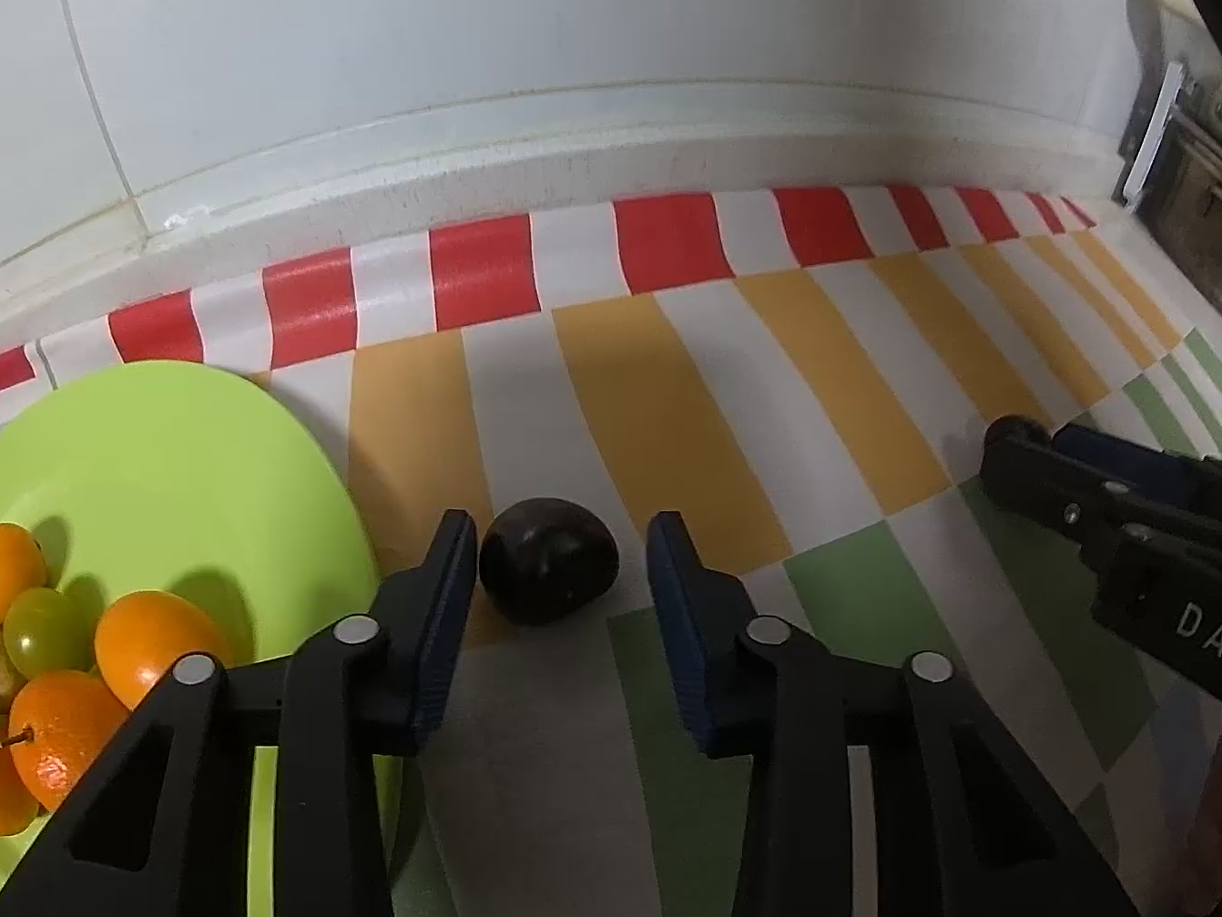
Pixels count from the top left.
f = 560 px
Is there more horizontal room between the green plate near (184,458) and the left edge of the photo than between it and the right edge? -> No.
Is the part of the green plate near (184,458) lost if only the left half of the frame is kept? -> No.
